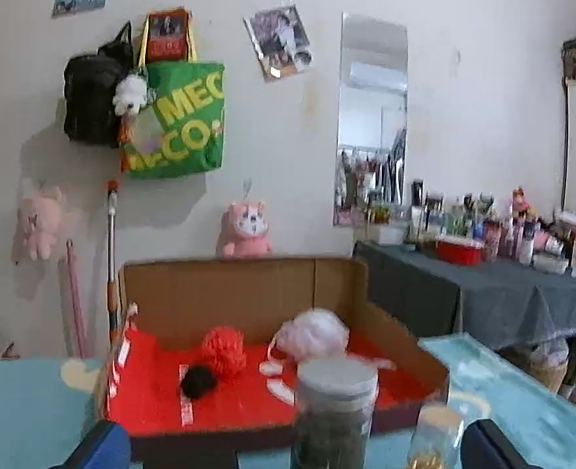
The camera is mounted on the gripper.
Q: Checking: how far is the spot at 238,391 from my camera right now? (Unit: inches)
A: About 17.7 in
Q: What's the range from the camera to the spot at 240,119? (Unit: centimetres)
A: About 140.4 cm
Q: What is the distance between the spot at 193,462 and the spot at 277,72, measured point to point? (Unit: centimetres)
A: About 139.7 cm
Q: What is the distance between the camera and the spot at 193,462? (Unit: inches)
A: About 9.3 in
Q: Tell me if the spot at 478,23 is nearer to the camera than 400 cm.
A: Yes
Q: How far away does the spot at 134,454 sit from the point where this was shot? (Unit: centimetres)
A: About 30.5 cm
